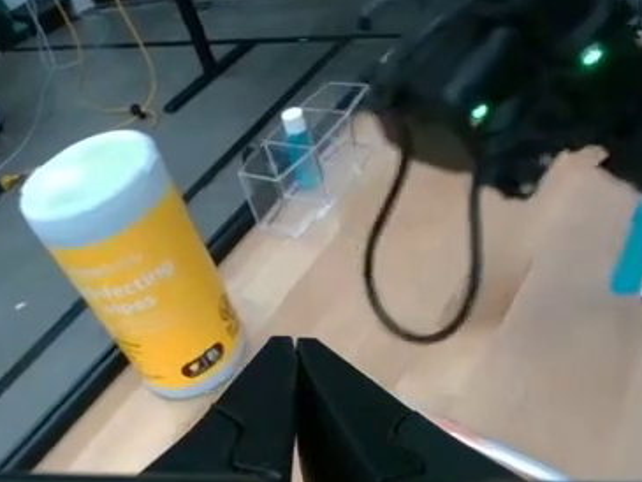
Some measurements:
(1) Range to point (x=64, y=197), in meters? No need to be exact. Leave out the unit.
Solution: 0.37
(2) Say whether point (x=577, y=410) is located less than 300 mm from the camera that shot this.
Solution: No.
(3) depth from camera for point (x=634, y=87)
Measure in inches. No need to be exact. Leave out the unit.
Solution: 13
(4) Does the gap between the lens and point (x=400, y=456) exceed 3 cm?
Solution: Yes.
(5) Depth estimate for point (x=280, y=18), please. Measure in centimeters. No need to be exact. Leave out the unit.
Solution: 355
